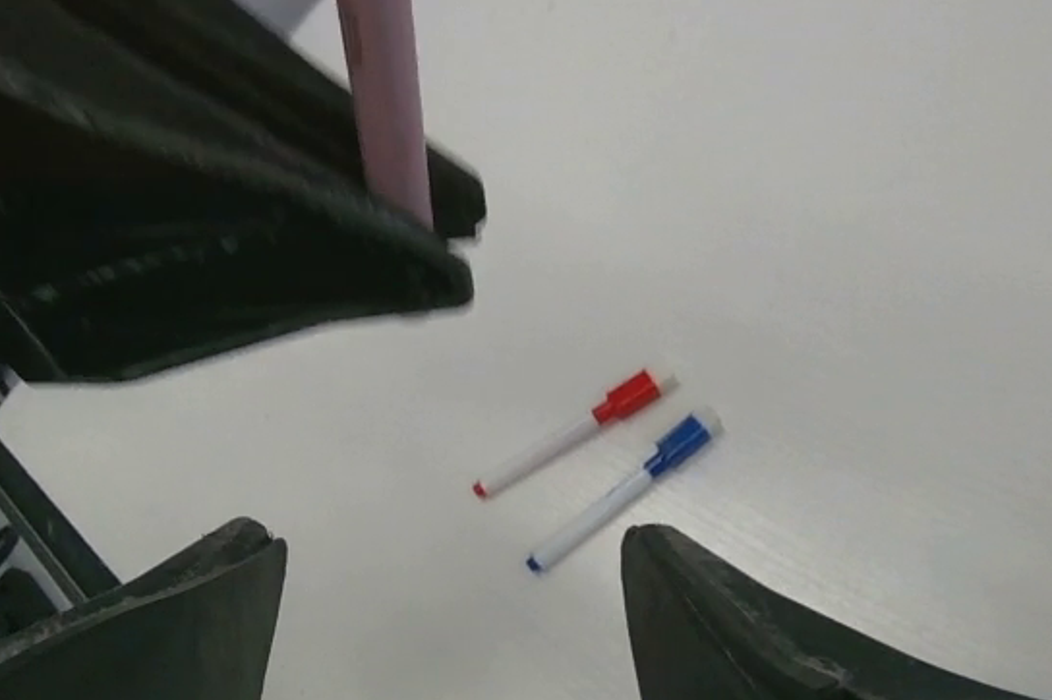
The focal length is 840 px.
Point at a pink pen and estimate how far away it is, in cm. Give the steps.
Pixel: (376, 35)
Edge pixels: (354, 105), (420, 98)
Size in pixels = sqrt((420 - 354)^2 + (105 - 98)^2) = 66 px
Real size: about 1.0 cm
Depth = focal length * real size / size in pixels = 840 * 1.0 / 66 = 12.7 cm
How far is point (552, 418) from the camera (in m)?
0.43
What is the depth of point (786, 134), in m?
0.43
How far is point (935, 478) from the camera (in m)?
0.35
